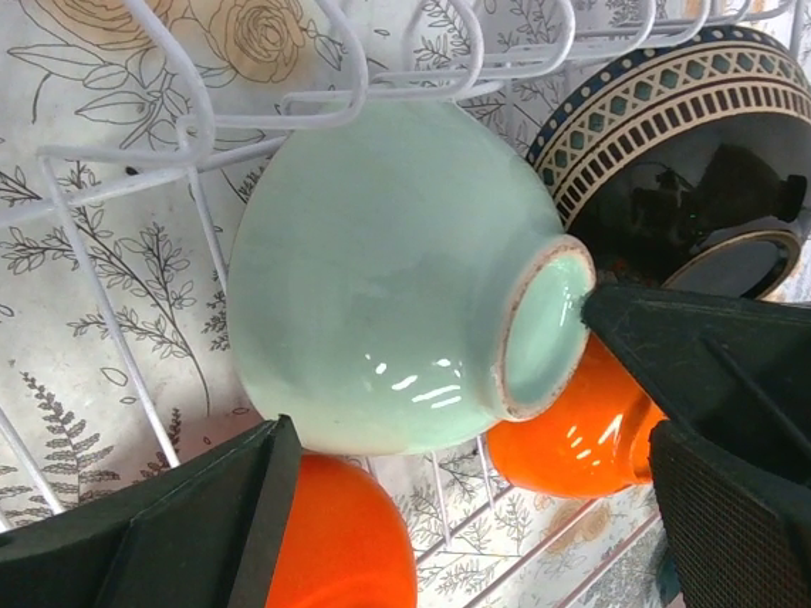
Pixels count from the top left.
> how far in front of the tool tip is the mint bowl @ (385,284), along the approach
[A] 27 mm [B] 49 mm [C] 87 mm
A
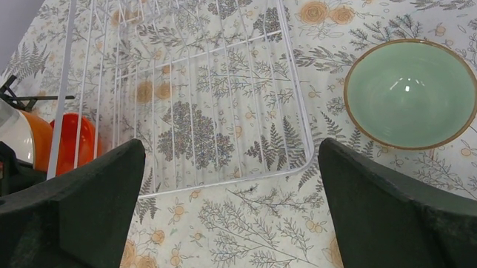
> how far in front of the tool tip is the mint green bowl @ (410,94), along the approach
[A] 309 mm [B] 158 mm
B
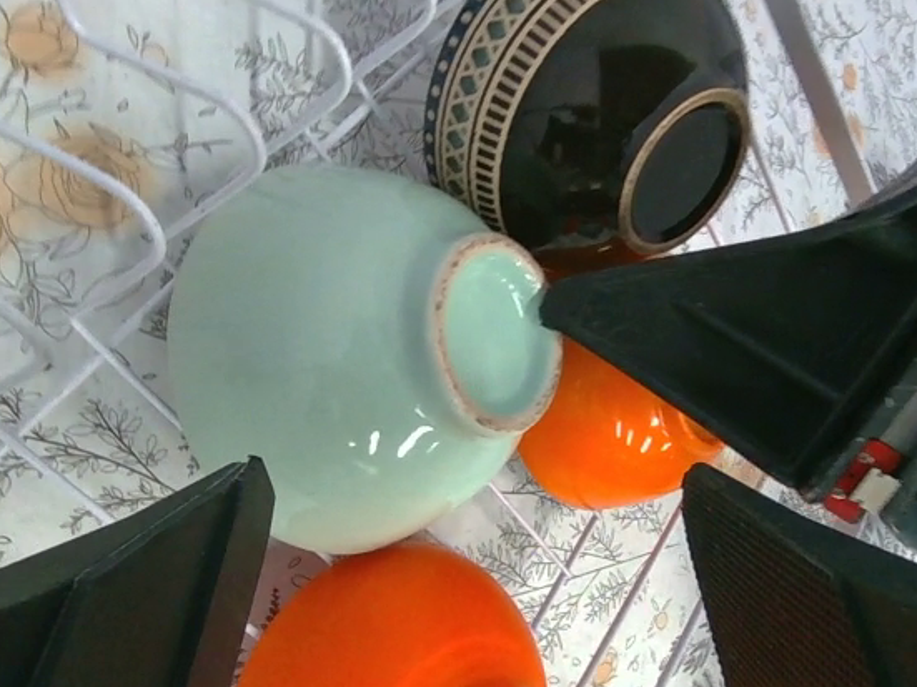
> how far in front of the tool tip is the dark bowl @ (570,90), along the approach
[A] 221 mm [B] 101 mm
B
